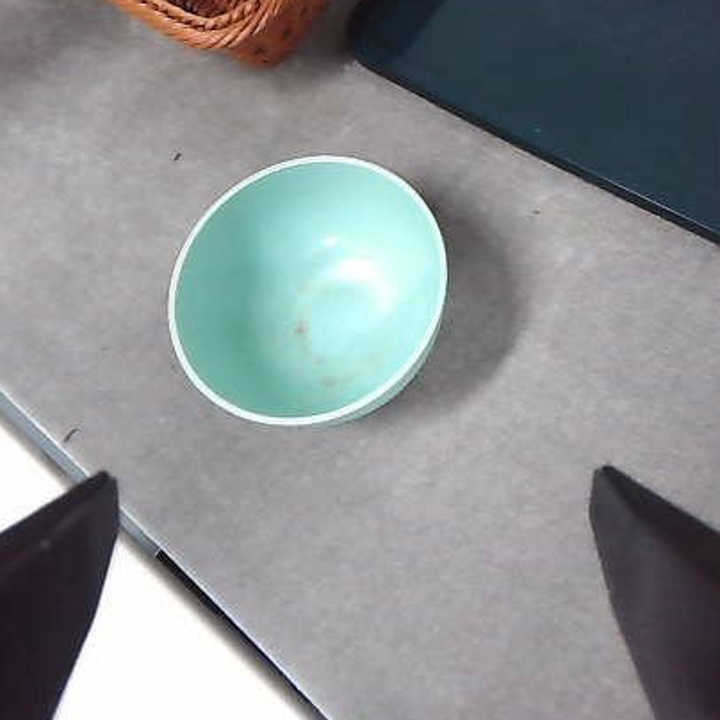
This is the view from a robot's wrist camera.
Camera distance of the bowl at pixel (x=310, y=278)?
About 38.9 cm.
sideways and vertical correction to aim the gripper at the black tray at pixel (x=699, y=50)?
16.1 cm to the right and 4.5 cm up, then it's aligned.
What's the remaining forward stroke to the black tray?
That'd be 29.1 cm.
Must the jaws be moved left so they line up with the bowl? Reply YES or NO.
YES
